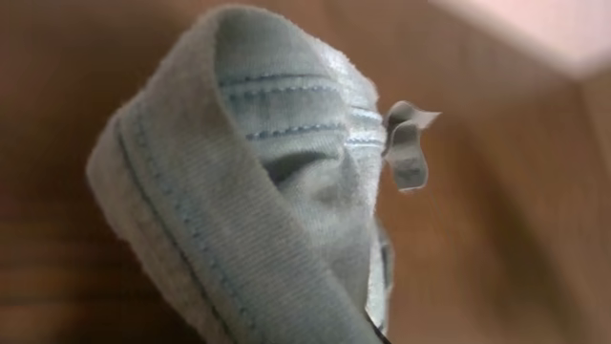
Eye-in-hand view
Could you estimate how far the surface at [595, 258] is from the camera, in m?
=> 0.580m
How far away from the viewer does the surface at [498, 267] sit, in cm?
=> 38.5cm
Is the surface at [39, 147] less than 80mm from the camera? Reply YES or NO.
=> NO
